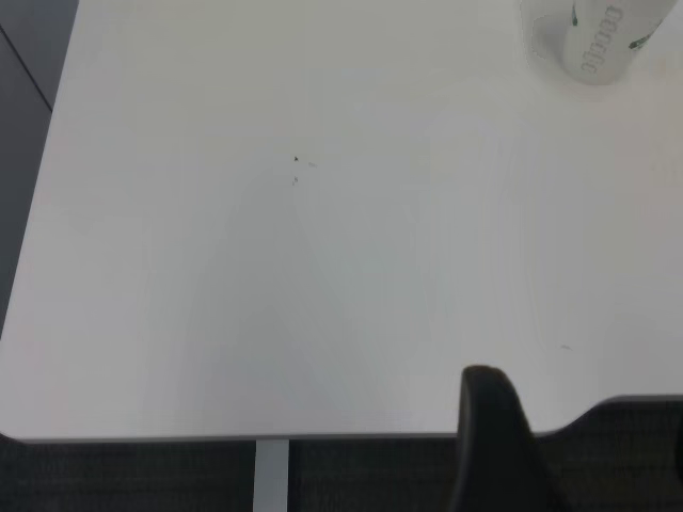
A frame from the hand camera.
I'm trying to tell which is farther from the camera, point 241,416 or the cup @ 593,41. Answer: The cup @ 593,41.
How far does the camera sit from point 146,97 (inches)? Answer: 23.4 in.
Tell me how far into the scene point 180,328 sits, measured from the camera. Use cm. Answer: 49.6 cm.
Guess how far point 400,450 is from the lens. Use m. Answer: 1.343 m.
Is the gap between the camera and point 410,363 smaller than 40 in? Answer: Yes.
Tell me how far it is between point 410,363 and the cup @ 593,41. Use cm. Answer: 31.1 cm.
